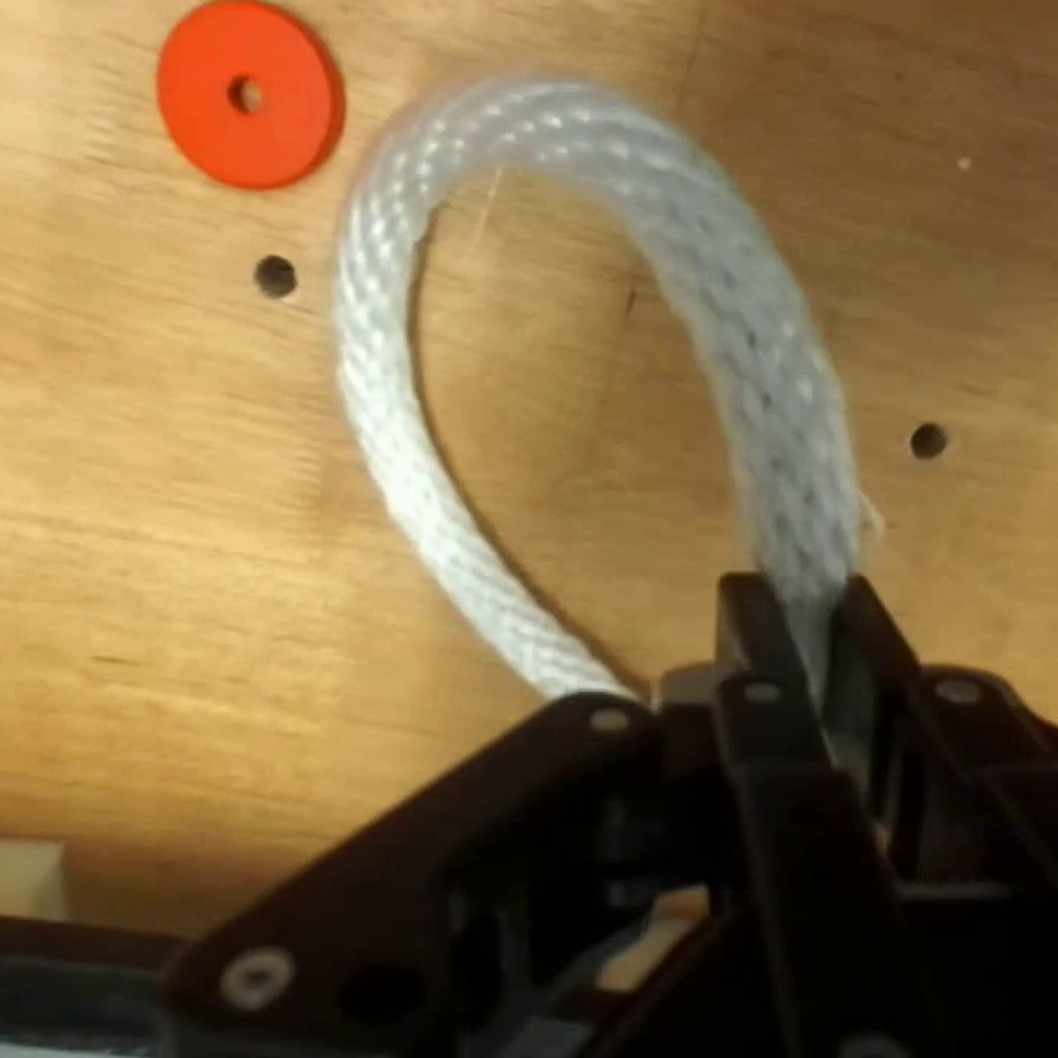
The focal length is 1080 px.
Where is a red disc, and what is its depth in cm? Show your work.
Position in the image: (246, 68)
Edges: (157, 94), (341, 94)
Apparent span = 341 − 157 = 184 px
Real span ≈ 3.8 cm
Distance = focal length × real span ÷ apparent span = 1080 × 3.8 ÷ 184 = 22.3 cm
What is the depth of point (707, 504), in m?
0.269
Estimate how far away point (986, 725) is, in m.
0.121
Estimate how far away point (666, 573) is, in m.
0.276
